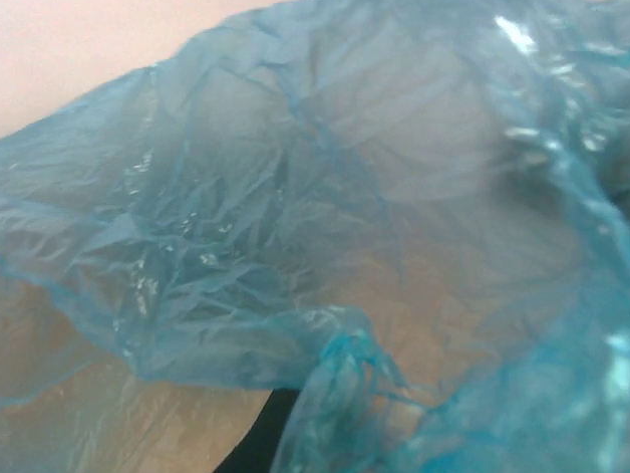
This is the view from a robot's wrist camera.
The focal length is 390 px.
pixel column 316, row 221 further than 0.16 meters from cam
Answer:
Yep
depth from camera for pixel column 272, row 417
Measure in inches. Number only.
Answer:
2.5
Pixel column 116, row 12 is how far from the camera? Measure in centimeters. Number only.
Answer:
54.8
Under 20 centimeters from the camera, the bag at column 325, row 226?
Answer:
Nope
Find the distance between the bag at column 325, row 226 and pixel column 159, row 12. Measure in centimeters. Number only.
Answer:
48.0
